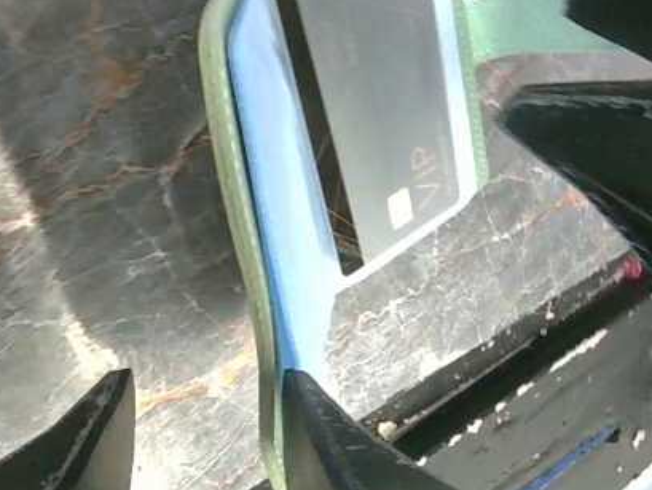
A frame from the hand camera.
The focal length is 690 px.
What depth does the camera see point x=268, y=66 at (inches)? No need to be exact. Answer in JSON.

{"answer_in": 7}

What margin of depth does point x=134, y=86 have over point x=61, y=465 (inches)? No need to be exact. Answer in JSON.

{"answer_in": 3}

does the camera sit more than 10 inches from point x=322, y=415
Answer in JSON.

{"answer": false}

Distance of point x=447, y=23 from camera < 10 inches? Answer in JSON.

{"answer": true}

